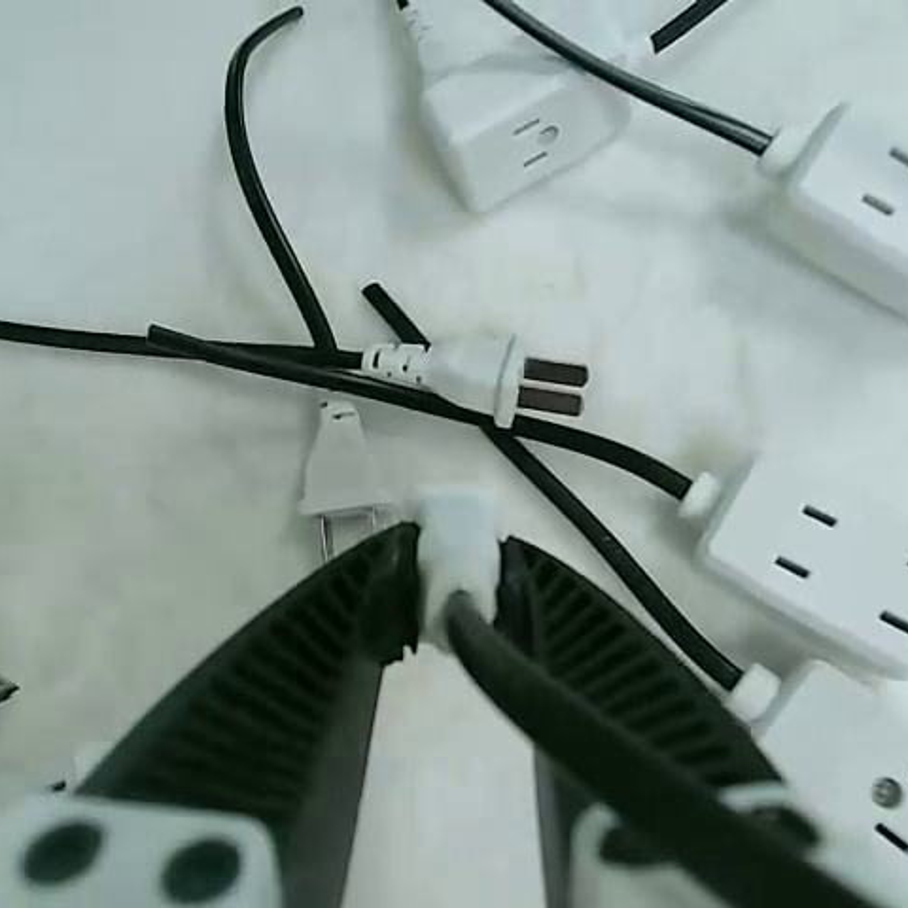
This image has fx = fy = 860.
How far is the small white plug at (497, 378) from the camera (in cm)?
20.6
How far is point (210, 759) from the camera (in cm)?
8.7
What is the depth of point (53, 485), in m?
0.24
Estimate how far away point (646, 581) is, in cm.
18.8
